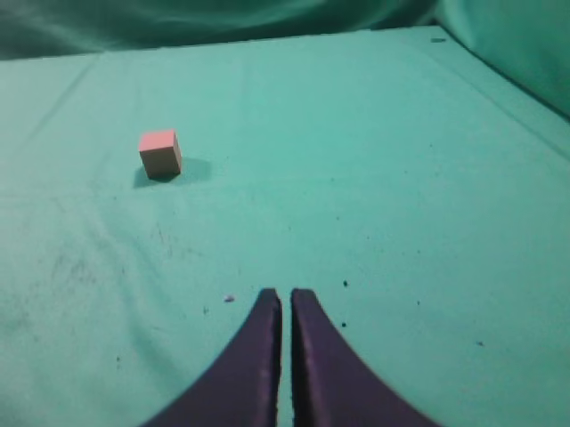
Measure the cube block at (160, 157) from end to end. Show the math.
Real size: about 4.1 cm
Endpoints: (156, 132), (163, 175)
Size in the image = sqrt((163 - 156)^2 + (175 - 132)^2) = 44 px
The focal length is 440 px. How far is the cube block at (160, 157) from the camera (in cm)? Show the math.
Distance from the camera = focal length * real size / size in the image = 440 * 4.1 / 44 = 41.0 cm
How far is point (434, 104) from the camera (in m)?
0.47
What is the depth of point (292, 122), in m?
0.47
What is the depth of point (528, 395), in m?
0.22
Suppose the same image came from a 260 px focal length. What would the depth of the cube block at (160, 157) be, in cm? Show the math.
Distance from the camera = focal length * real size / size in the image = 260 * 4.1 / 44 = 24.2 cm
